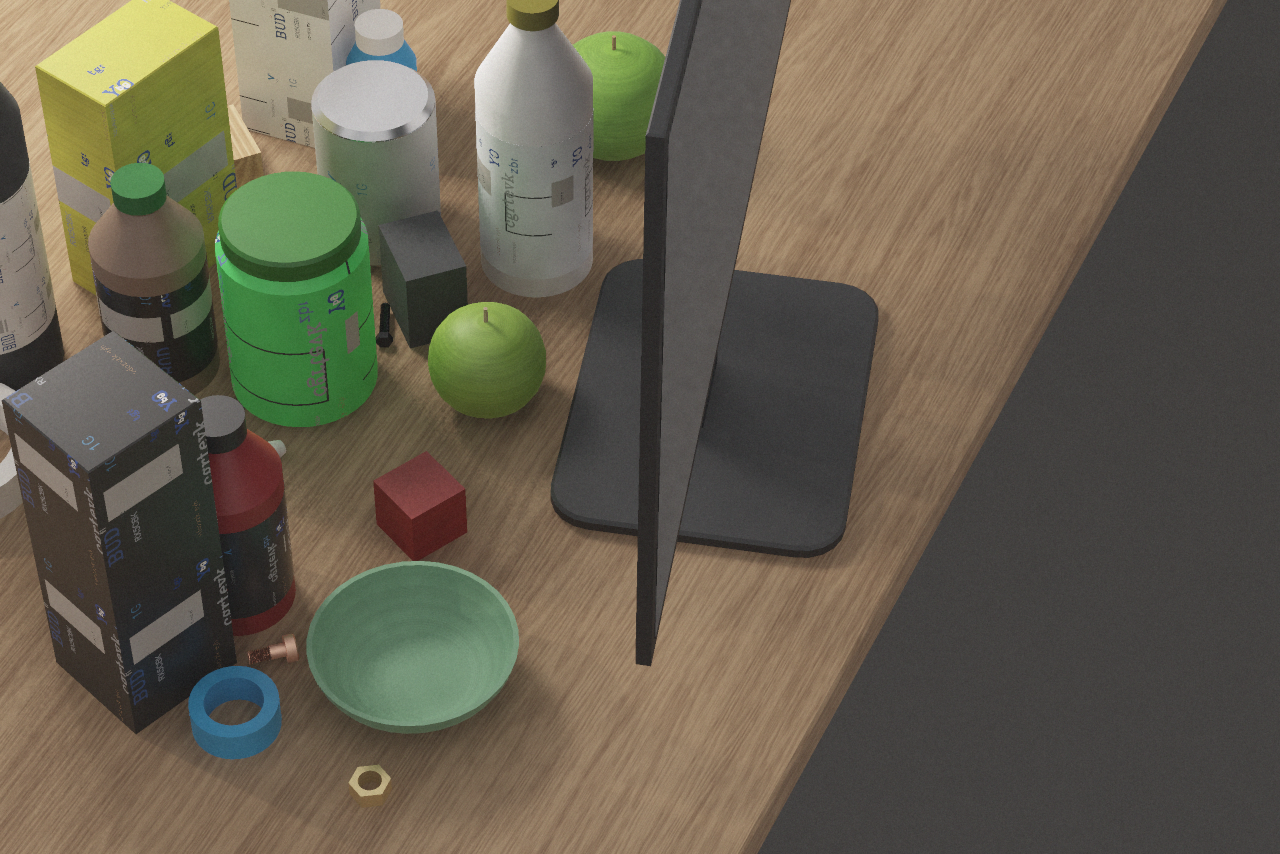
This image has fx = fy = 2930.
- What distance is the bolt at (384, 327) from the camera at? Give it in meters.
- 1.76 m.
- distance camera point (343, 620)
Give it in meters.
- 1.59 m.
- If I'm looking through this camera, how far away is point (1144, 370)? Give it in meters.
- 3.05 m.
